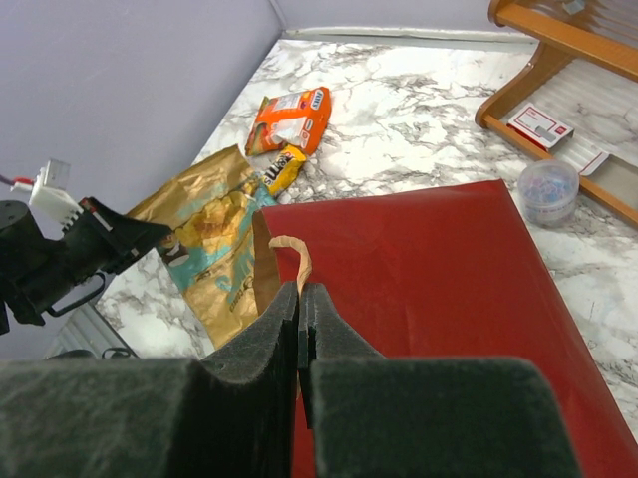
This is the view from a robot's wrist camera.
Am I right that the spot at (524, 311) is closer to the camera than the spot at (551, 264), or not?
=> Yes.
